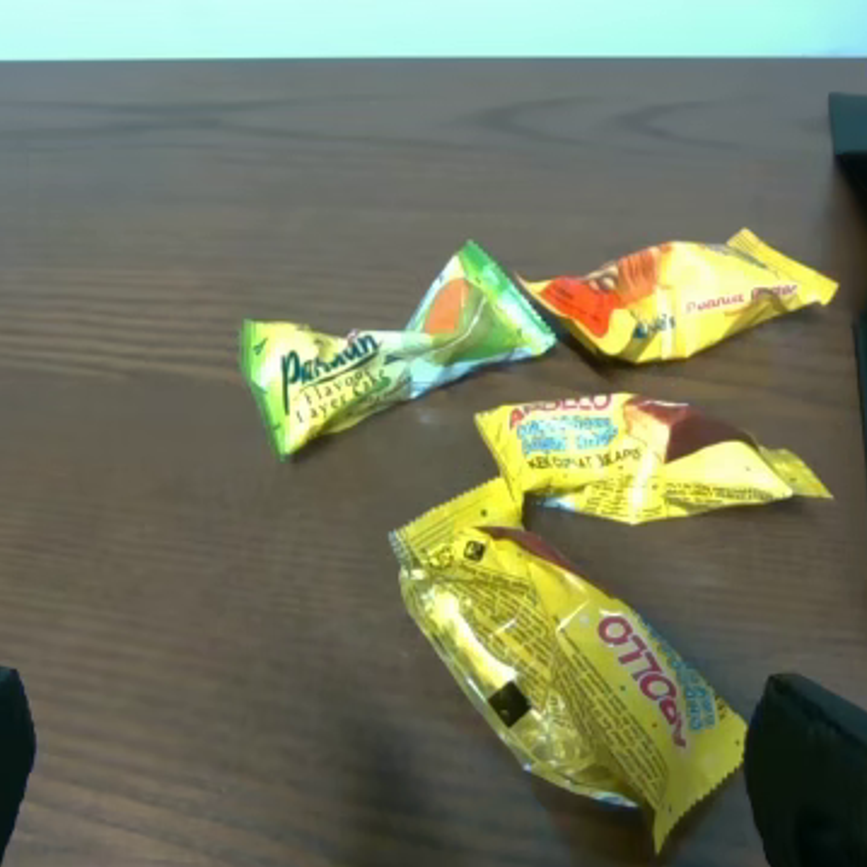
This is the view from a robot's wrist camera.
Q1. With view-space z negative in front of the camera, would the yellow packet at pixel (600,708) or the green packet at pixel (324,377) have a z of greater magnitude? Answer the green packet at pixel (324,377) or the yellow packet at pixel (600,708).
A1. The green packet

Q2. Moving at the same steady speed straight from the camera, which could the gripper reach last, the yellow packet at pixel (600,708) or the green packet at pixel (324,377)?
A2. The green packet

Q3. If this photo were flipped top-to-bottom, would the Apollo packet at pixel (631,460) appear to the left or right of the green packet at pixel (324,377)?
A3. Right

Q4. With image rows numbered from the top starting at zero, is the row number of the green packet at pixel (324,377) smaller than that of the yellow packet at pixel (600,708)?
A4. Yes

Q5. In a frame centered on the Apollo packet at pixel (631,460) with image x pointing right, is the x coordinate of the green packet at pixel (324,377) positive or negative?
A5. Negative

